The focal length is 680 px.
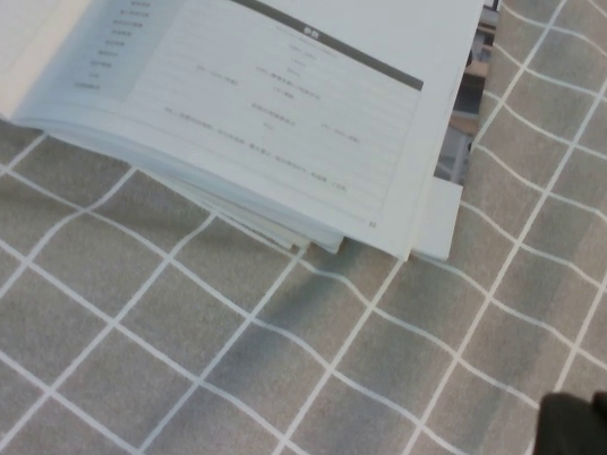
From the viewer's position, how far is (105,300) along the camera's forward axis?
308 millimetres

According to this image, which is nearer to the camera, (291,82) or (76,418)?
(76,418)

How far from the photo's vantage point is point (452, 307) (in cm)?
33.1

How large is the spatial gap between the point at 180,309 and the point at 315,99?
0.429ft

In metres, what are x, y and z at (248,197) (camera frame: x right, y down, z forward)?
(-0.026, -0.014, 0.329)

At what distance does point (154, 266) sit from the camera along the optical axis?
0.319 m

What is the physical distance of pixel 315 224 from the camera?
33.2cm

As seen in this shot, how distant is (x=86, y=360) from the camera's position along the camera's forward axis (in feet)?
0.966

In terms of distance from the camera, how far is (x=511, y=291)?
1.123ft

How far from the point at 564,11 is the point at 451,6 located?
84 mm

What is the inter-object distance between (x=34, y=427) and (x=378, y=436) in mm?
143

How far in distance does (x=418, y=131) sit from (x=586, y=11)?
6.64 inches

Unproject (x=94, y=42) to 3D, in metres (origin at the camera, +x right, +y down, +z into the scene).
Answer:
(-0.106, -0.094, 0.360)

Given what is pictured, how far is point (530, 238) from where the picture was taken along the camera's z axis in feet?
1.182

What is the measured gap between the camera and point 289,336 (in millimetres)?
311

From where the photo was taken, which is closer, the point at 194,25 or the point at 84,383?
the point at 84,383

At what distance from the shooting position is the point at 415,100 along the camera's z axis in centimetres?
37.8

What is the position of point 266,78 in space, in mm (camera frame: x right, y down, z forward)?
(-19, -77, 359)

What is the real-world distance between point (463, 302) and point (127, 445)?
168 mm

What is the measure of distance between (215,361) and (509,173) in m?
0.191
